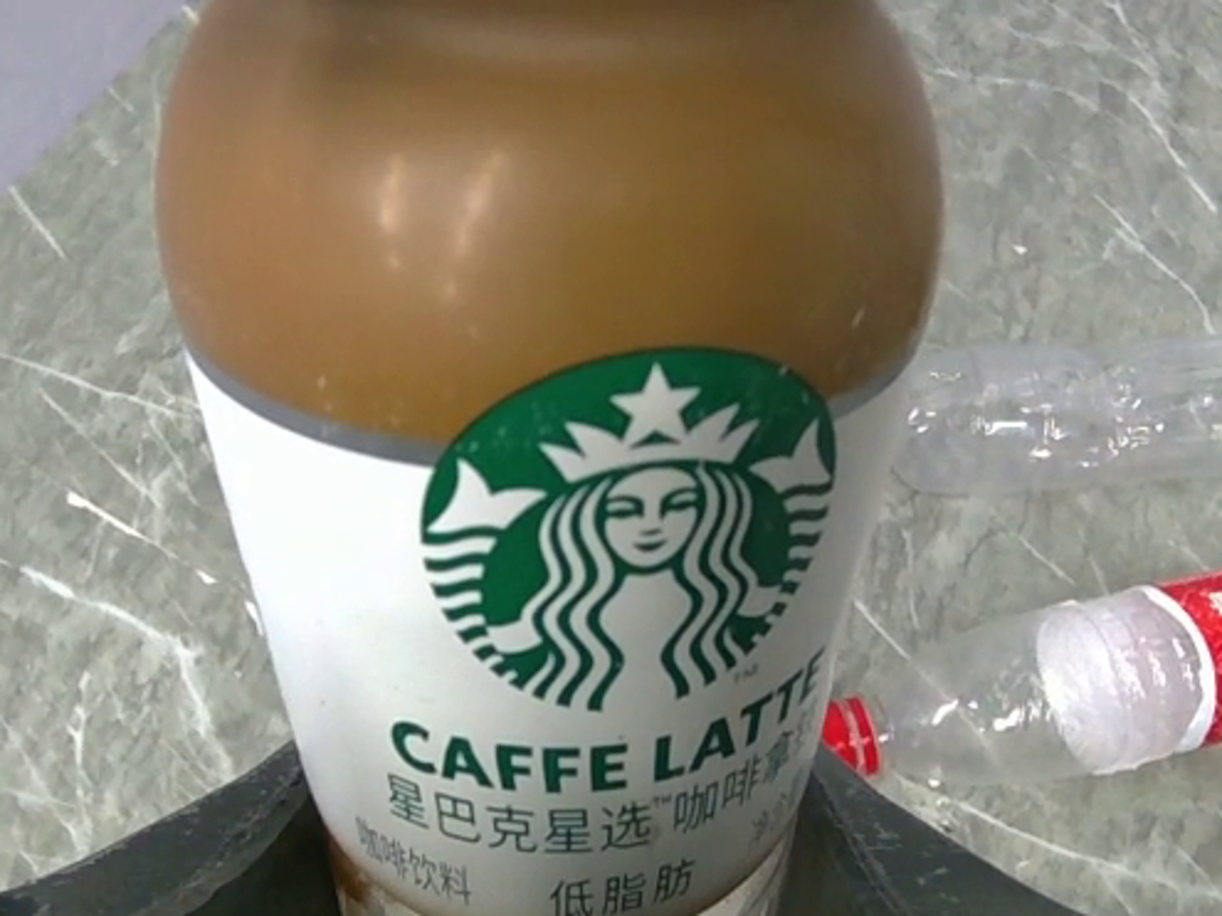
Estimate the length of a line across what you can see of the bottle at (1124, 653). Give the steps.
Physical size ~ 6.3 cm
Edge pixels: (1111, 595), (1149, 761)
Size in the image = sqrt((1149 - 1111)**2 + (761 - 595)**2) = 170 px
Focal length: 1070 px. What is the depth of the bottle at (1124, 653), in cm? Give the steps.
Distance = focal length * physical size / size in the image = 1070 * 6.3 / 170 = 39.7 cm
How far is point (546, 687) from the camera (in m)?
0.072
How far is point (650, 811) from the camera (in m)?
0.083
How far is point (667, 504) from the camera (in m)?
0.064
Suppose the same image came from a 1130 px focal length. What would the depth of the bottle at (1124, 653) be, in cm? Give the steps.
Distance = focal length * physical size / size in the image = 1130 * 6.3 / 170 = 41.9 cm
